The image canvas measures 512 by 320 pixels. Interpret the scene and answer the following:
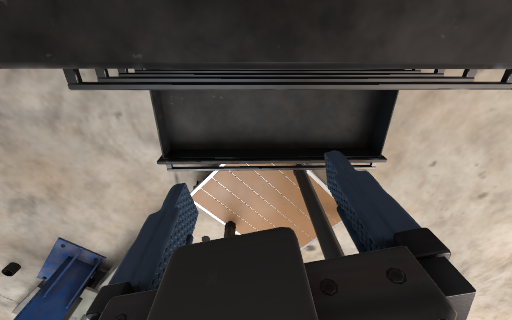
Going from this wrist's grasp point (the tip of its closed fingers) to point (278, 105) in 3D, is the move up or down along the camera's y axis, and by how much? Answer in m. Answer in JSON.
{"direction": "up", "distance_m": 0.159}

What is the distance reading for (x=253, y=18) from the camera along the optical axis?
0.212 metres

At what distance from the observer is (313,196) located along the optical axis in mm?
874

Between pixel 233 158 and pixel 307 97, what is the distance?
0.248m

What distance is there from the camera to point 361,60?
0.756ft

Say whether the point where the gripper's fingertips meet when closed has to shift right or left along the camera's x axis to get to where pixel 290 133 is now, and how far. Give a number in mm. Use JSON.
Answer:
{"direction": "right", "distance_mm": 94}

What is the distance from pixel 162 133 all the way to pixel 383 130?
568mm

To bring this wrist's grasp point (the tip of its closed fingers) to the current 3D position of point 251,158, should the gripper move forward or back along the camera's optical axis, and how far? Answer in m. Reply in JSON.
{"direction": "forward", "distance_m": 0.434}

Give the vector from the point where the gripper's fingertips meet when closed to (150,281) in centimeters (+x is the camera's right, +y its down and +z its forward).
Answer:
(-4.4, 3.2, -6.6)

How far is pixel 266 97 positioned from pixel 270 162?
0.549 ft

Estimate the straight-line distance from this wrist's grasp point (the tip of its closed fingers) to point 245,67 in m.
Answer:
0.139

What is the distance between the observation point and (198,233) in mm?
1499

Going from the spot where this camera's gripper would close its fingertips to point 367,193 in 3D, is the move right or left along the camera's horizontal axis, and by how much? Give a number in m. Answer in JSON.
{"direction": "right", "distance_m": 0.050}

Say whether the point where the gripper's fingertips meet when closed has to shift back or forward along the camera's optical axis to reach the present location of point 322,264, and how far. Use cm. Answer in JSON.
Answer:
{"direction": "back", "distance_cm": 9.1}

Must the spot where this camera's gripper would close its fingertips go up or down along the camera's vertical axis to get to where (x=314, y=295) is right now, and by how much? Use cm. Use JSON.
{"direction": "down", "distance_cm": 1.9}

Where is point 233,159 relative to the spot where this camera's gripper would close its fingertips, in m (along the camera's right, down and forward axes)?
(-0.060, -0.018, 0.428)

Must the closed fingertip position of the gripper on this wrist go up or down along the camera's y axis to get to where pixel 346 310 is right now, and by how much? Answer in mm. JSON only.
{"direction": "down", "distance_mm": 20}

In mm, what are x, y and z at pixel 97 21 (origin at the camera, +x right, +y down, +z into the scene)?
(-148, -129, 210)

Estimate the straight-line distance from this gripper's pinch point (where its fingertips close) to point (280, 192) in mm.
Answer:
1062

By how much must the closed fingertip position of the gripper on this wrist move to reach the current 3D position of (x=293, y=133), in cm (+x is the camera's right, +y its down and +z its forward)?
(10.2, -9.0, 46.4)
